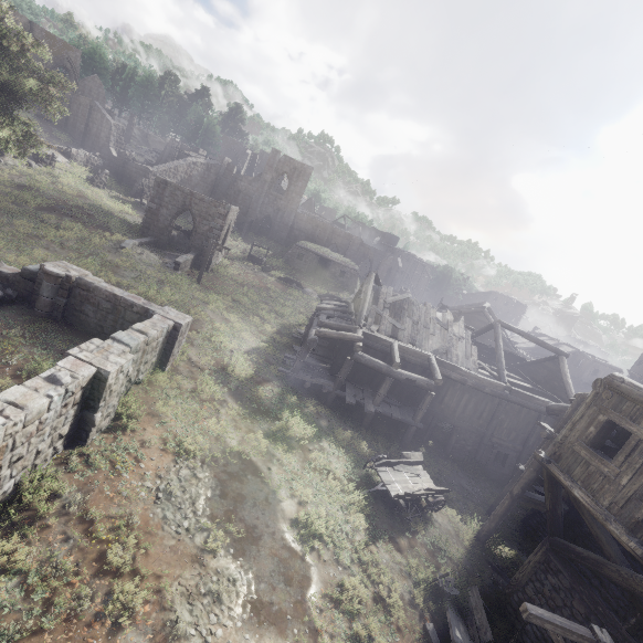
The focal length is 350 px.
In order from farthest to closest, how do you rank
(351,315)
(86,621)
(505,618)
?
1. (351,315)
2. (505,618)
3. (86,621)

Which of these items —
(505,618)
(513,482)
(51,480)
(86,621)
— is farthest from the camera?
(513,482)

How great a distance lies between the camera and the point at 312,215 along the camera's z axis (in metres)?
73.0

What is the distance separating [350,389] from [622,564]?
12.3 m

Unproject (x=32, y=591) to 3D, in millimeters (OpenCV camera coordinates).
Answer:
(-5574, 5201, 6661)

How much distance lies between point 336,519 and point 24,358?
38.8ft

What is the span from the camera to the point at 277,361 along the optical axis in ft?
66.5

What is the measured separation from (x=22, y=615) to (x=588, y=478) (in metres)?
12.8

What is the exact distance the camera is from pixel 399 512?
546 inches

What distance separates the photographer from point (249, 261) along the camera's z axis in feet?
125

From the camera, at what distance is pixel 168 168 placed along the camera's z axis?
130 feet

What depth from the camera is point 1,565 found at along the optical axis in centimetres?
672

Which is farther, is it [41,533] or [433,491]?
[433,491]

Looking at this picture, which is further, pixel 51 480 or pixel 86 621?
pixel 51 480

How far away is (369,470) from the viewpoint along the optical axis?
15.3m

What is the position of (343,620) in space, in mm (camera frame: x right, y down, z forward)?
(545, 7824, 9332)

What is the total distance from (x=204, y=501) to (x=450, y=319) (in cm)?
1872

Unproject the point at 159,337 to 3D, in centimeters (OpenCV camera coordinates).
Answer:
(-614, 60, 1318)

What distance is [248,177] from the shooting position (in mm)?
46545

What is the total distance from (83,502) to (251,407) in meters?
7.48

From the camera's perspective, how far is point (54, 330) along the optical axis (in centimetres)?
1337

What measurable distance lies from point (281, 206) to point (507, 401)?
123 feet
